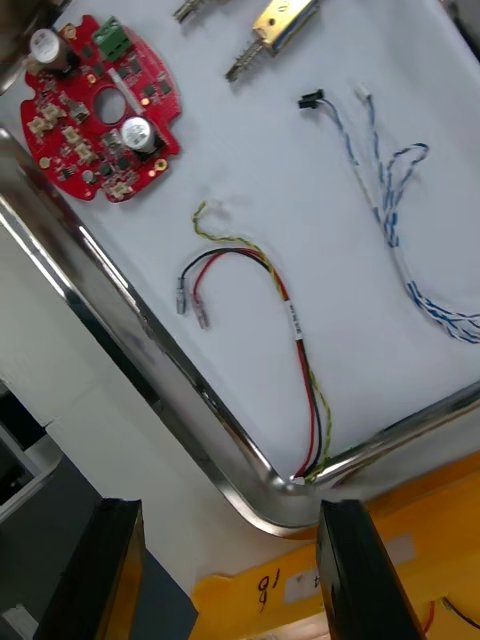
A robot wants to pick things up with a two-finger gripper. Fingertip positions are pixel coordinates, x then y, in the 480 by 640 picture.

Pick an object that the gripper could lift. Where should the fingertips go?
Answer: [[58, 31], [78, 207]]

